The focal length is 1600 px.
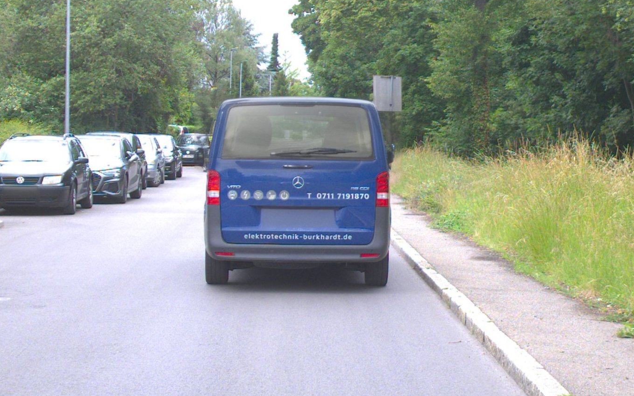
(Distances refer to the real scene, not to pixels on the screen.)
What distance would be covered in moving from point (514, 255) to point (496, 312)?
709 cm

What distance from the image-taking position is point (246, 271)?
15.9 meters

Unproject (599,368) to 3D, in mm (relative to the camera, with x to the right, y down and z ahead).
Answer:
(1809, 1082, 10252)

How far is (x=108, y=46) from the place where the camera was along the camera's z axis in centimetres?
7542

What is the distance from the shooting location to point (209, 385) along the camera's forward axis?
980 centimetres

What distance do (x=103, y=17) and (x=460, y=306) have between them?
189 ft

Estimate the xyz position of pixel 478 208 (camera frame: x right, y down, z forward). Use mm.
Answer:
(2632, 165, 26086)

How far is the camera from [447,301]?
15269 mm

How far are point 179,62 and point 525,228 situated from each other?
171 feet

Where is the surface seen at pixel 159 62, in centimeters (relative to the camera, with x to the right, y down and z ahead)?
(-696, -593, 7044)

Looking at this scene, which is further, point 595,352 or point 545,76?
point 545,76

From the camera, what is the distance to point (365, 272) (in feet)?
52.2

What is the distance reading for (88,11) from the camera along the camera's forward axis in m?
70.1

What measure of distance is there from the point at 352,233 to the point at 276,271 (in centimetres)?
85

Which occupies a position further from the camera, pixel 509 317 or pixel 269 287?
pixel 269 287

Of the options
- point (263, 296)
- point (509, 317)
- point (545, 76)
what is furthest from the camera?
point (545, 76)

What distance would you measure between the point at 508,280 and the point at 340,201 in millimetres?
2707

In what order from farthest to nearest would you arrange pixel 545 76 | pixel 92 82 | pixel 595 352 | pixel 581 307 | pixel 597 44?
pixel 92 82 → pixel 545 76 → pixel 597 44 → pixel 581 307 → pixel 595 352

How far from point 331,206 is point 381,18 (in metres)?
62.9

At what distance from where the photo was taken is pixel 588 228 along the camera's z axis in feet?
62.5

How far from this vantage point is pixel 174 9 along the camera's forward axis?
74.7m

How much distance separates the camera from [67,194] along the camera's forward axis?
93.5 ft
